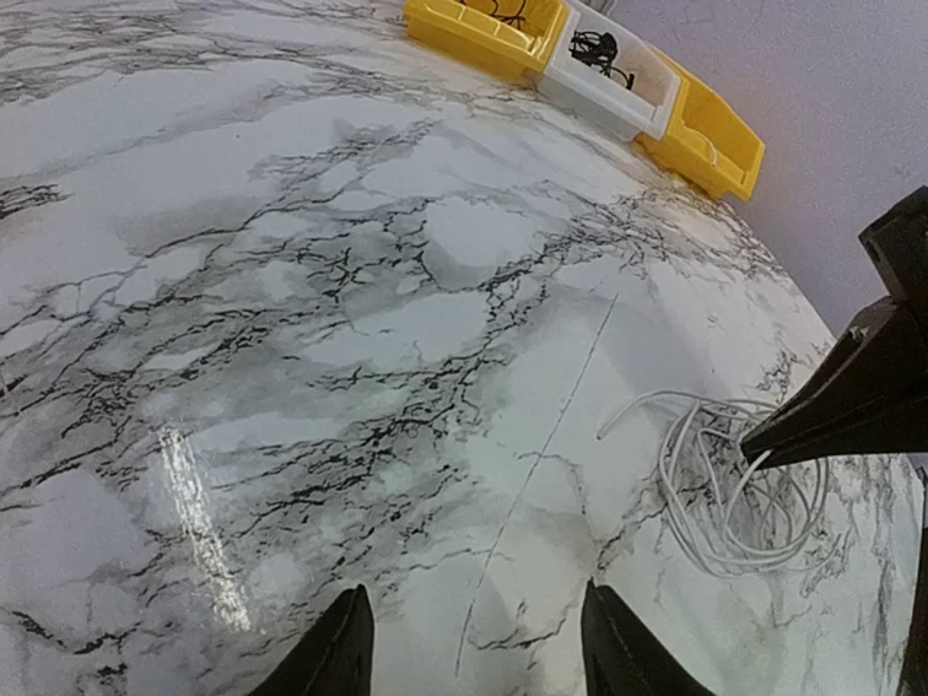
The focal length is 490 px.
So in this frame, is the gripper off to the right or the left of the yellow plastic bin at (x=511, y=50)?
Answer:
left
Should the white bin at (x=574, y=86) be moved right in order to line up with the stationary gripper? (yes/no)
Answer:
no
